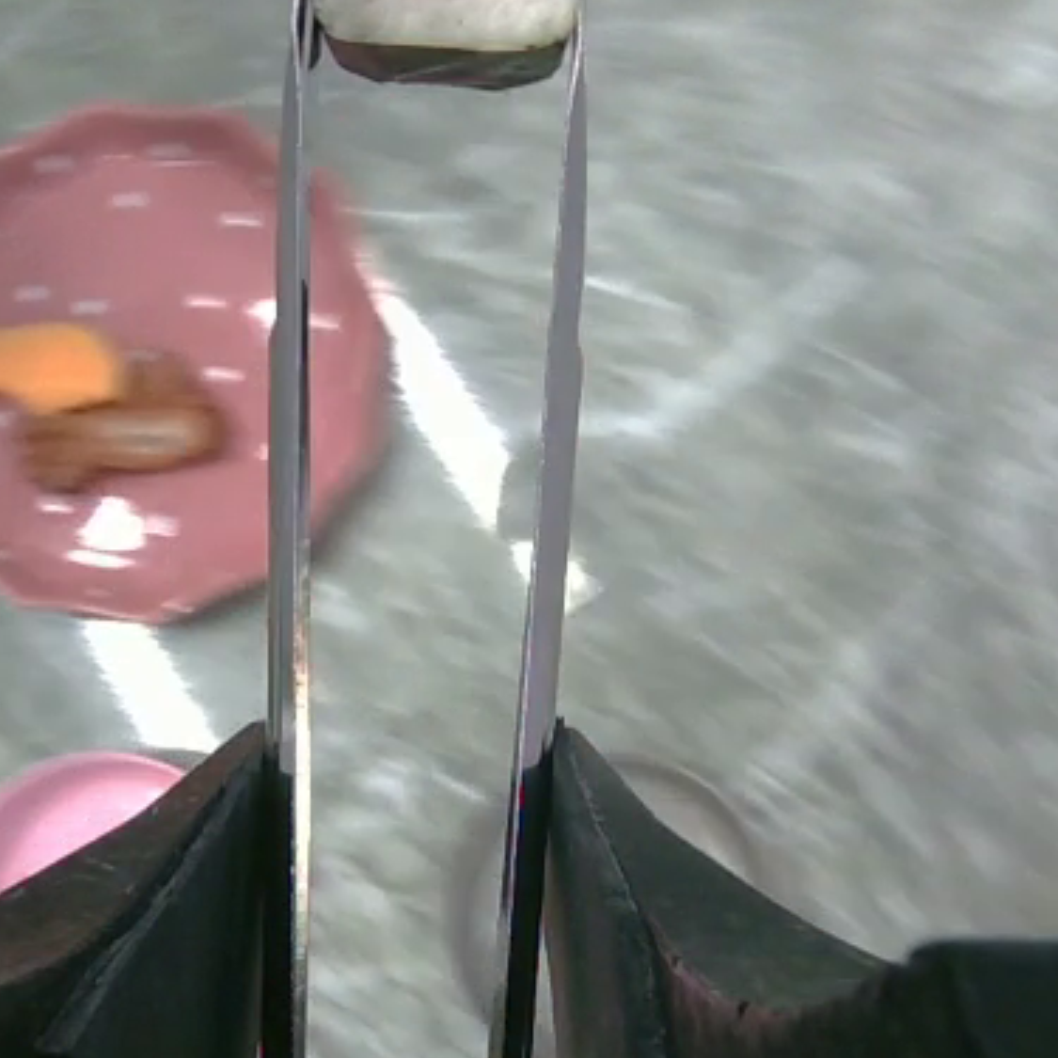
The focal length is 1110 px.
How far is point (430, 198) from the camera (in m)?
0.423
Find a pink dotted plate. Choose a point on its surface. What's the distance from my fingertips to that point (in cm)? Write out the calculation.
Where the fingertips would meet: pixel (409, 750), depth ≈ 14.9 cm
Pink dotted plate: pixel (125, 221), depth ≈ 42.6 cm
Forward = object depth - fingertip depth = 42.6 - 14.9 = 27.7 cm
Right of the fingertips ≈ -12.0 cm
Down from the fingertips ≈ -16.9 cm
Distance = sqrt(forward^2 + right^2 + down^2) = sqrt(27.7^2 + (-12.0)^2 + (-16.9)^2) = 34.6 cm
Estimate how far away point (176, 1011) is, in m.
0.088
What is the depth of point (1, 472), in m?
0.422
